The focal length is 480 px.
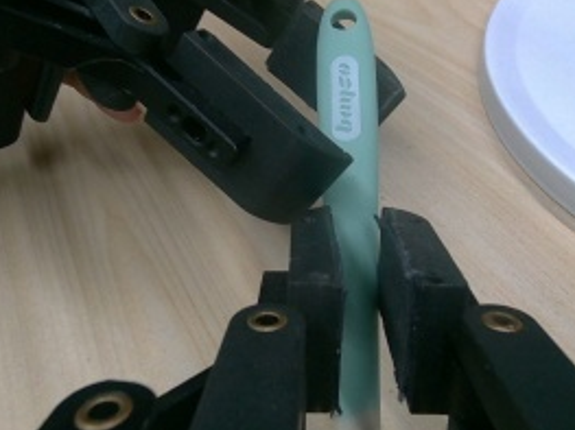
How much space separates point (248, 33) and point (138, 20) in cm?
6.8

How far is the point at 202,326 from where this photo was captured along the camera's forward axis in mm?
150

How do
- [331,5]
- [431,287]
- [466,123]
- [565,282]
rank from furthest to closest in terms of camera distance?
[466,123], [565,282], [331,5], [431,287]

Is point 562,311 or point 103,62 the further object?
point 562,311

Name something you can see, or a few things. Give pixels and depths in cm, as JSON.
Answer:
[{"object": "mint-green handle", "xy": [348, 99], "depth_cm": 10.0}]

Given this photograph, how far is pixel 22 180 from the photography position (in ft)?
0.667

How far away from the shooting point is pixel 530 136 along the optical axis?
0.521ft

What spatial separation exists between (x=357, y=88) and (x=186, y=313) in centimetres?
9.1

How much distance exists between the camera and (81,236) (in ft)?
0.590

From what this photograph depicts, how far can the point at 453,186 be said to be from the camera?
16.6 cm

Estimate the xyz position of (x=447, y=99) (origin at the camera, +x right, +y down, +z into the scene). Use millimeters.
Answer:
(66, -48, 193)

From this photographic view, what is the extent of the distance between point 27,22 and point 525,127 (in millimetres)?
150

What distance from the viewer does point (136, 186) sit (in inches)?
7.50

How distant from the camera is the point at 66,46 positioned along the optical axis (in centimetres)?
9.2

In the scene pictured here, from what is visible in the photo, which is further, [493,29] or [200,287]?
[493,29]

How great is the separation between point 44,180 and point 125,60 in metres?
0.131

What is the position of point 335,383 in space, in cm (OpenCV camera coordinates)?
(0.8, 2.6, 7.3)

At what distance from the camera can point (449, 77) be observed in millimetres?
201
